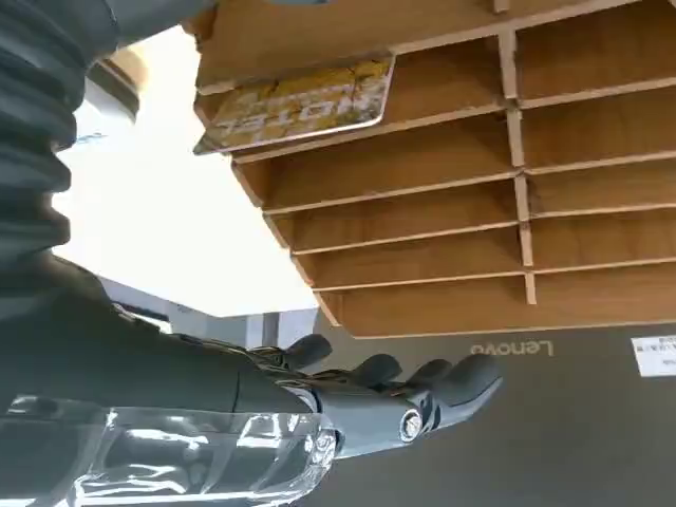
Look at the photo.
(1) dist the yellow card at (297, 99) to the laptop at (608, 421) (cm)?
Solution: ~28.1 centimeters
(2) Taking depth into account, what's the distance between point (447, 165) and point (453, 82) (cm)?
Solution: ~3.0 centimeters
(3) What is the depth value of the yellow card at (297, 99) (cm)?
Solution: ~13.3 centimeters
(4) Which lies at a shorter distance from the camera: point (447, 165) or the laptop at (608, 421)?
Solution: point (447, 165)
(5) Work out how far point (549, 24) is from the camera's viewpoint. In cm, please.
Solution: ~14.8 centimeters
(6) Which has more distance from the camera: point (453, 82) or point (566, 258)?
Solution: point (566, 258)
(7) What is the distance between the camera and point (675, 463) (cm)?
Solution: ~24.9 centimeters
